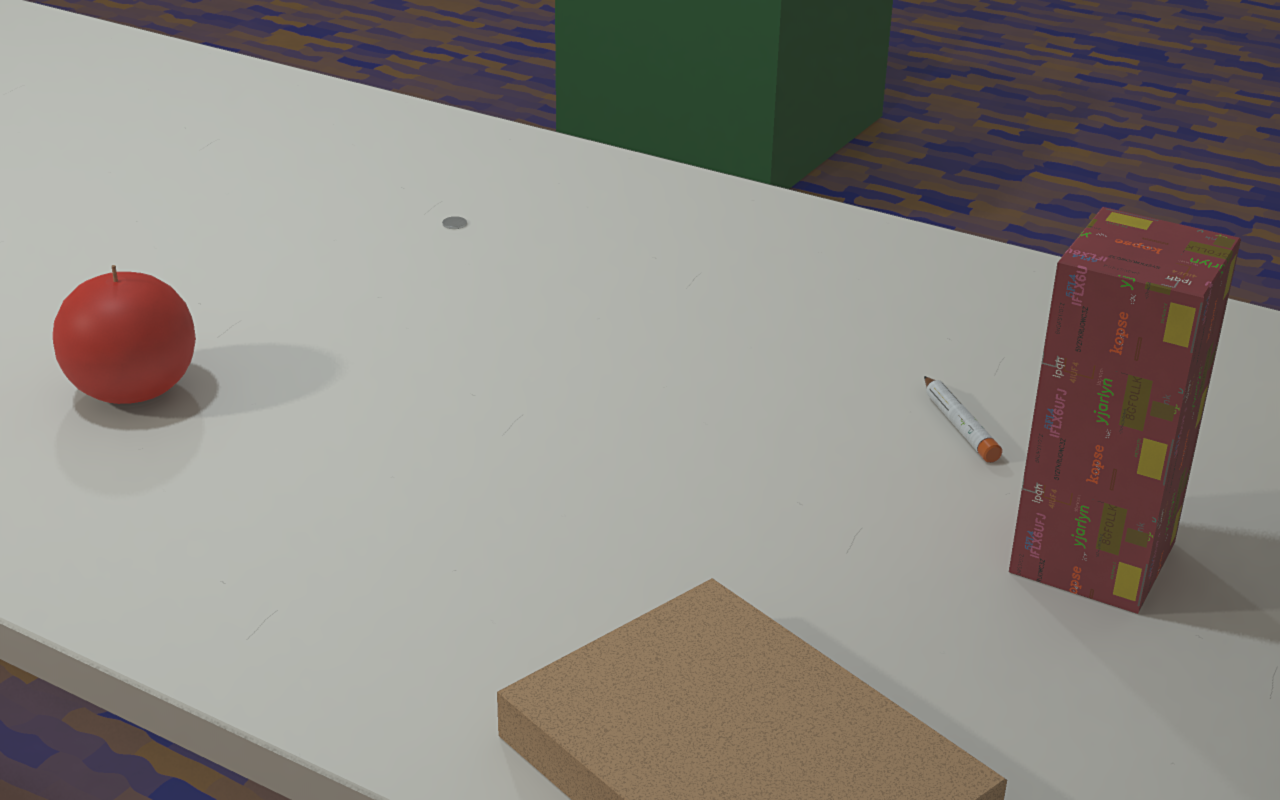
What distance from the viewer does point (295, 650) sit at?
2.810ft

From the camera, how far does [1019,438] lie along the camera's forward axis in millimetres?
1037

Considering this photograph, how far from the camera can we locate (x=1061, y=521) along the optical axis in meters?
0.889

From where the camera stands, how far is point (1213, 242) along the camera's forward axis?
2.772 ft

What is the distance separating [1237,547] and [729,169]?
202.3 cm

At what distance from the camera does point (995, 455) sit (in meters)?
1.011

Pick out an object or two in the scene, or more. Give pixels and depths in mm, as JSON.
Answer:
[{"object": "coin", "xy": [454, 222], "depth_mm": 1279}, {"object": "marker", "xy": [963, 420], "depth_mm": 1033}]

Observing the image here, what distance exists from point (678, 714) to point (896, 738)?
0.098m

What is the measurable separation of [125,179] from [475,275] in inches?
12.81

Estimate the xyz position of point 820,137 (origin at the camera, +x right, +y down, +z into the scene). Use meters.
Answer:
(0.316, -0.460, 3.009)

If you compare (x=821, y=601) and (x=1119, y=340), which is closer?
(x=1119, y=340)

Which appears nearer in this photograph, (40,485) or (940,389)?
(40,485)

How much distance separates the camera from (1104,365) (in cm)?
83.7

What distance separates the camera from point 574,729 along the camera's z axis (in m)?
0.768

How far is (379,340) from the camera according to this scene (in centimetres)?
112.8

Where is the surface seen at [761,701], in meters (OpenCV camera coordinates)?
(0.056, 0.138, 0.787)

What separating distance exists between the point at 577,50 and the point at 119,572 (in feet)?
7.111

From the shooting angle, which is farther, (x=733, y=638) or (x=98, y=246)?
(x=98, y=246)
